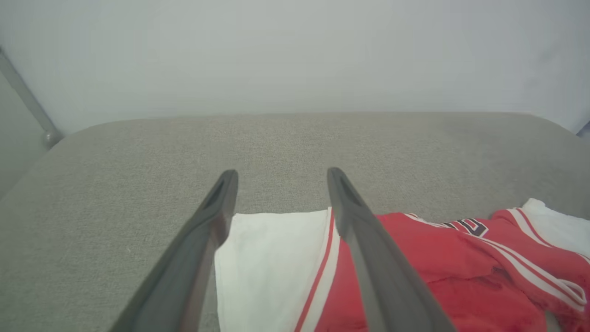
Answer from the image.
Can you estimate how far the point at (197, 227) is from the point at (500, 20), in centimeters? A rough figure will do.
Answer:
81 centimeters
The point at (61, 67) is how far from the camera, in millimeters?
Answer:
462 millimeters
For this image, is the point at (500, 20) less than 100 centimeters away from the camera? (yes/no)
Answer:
Yes
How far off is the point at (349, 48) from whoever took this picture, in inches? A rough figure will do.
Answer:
21 inches
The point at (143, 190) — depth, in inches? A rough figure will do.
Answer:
11 inches
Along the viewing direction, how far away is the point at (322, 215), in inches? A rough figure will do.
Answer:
10 inches
